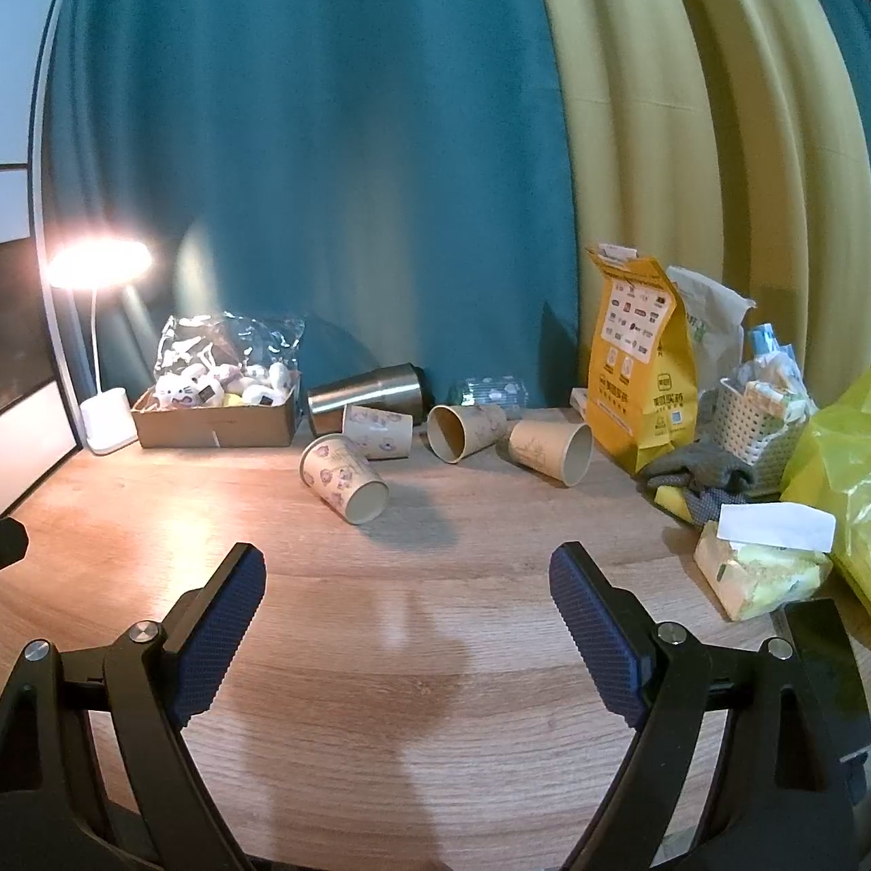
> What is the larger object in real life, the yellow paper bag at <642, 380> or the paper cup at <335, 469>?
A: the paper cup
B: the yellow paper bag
B: the yellow paper bag
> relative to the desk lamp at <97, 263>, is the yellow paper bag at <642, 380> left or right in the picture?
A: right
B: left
A: right
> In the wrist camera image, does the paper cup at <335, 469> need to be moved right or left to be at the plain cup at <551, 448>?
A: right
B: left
A: right
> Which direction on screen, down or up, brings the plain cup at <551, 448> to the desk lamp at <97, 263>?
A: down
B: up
B: up
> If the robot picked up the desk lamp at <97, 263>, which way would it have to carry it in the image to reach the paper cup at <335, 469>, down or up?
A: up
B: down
B: down
